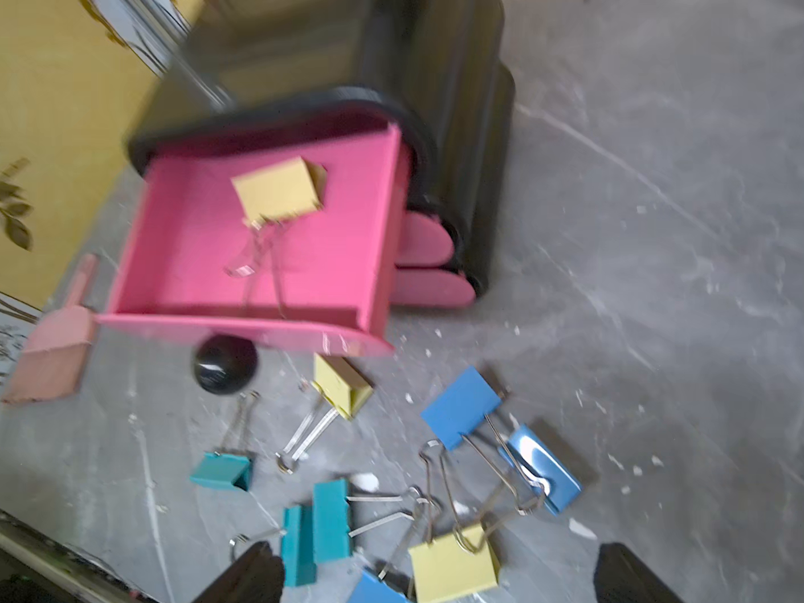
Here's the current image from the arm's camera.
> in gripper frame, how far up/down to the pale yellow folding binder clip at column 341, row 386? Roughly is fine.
It's 8 cm down.
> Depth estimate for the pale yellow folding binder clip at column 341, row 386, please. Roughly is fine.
Its depth is about 31 cm.
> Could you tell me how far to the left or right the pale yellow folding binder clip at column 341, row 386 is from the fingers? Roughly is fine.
Just about 7 cm left.
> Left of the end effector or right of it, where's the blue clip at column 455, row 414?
Going by the photo, right.
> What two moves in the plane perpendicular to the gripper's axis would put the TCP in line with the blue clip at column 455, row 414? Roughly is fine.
Move the gripper 2 cm right and 8 cm down.
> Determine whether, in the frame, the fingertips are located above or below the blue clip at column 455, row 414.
In the frame, the fingertips are below the blue clip at column 455, row 414.
